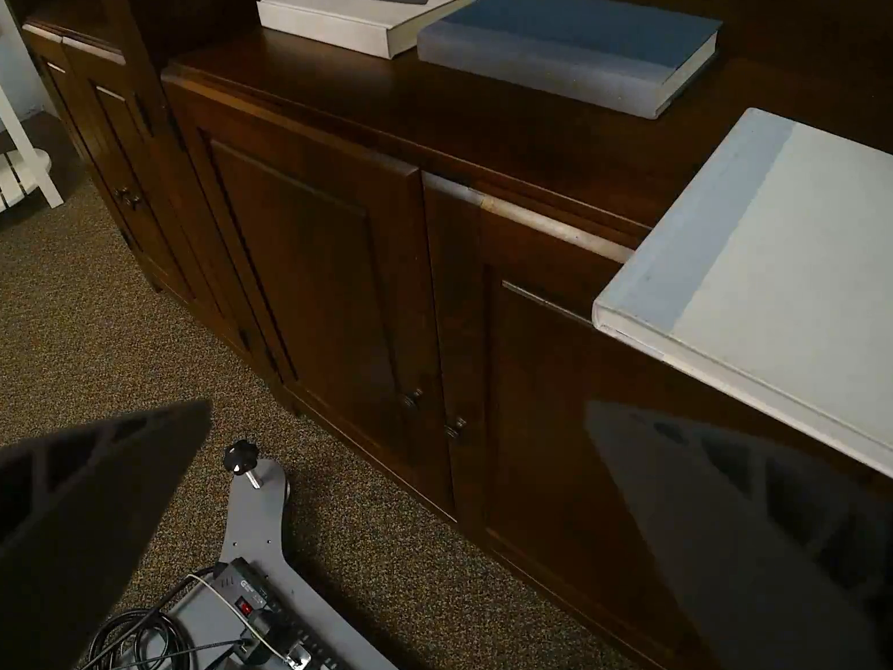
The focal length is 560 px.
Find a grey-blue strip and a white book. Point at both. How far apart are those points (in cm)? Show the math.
Grey-blue strip: pixel (655, 289), depth ≈ 27.1 cm
White book: pixel (823, 277), depth ≈ 26.0 cm
Offset across the image ≈ 8.8 cm
Depth offset = 27.1 - 26.0 = 1.1 cm
Straight-line distance = √(offset across the image² + depth offset²) = √(8.8² + 1.1²) = 8.9 cm
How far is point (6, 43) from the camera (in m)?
2.198
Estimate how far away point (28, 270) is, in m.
1.663
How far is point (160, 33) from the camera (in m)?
0.641
